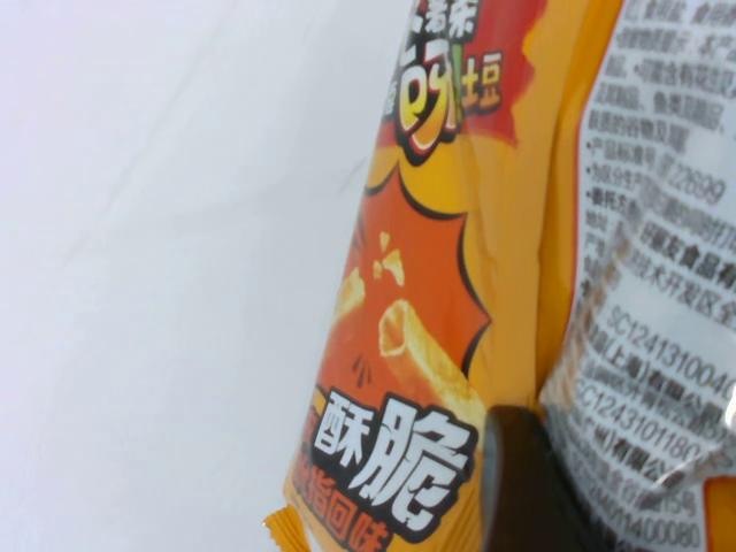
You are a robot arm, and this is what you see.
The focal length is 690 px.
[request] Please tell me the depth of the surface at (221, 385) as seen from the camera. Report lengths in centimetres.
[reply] ~28.4 centimetres
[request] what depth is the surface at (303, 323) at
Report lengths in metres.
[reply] ~0.284 metres
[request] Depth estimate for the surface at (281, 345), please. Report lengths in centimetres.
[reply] ~28.4 centimetres
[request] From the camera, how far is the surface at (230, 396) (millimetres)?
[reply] ~283 millimetres
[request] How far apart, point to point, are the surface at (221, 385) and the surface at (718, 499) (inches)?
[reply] ~9.0 inches
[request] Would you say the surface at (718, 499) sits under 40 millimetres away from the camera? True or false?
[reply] false
